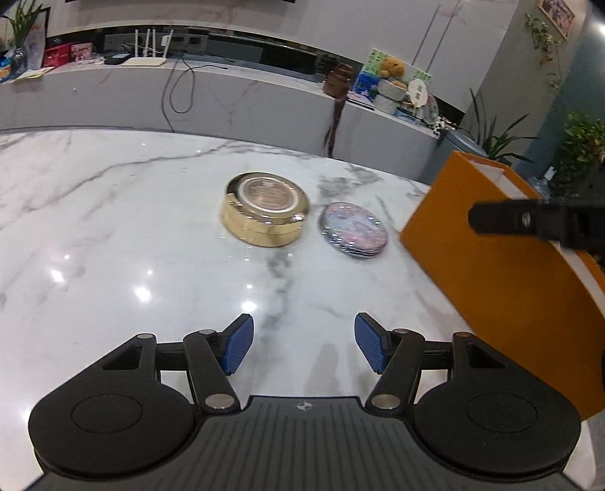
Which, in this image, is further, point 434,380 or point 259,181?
point 259,181

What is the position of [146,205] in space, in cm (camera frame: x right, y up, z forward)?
(-13.8, 4.0, 21.9)

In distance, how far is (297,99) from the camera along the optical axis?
107.8 cm

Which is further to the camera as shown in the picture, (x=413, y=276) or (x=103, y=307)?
(x=413, y=276)

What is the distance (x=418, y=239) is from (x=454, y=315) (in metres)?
0.086

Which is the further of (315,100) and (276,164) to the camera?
(315,100)

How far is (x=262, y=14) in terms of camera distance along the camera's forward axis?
3.140 ft

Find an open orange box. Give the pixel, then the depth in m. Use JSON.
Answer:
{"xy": [510, 272], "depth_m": 0.192}

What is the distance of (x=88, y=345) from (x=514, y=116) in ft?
7.358

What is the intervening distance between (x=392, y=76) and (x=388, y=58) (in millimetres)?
104

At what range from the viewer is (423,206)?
259 mm

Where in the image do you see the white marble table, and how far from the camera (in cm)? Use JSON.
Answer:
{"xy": [113, 227], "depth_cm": 19.1}

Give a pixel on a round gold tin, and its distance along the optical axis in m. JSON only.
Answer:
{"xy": [264, 210], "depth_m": 0.216}

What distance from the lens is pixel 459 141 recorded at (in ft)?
3.579

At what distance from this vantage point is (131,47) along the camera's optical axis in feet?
2.915

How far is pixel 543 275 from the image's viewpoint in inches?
6.52

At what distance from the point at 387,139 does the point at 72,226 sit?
1.343 metres

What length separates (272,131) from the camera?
118.0 centimetres

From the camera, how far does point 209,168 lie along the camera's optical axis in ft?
0.931

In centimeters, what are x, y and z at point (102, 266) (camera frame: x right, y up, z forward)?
(-14.4, -1.1, 16.5)
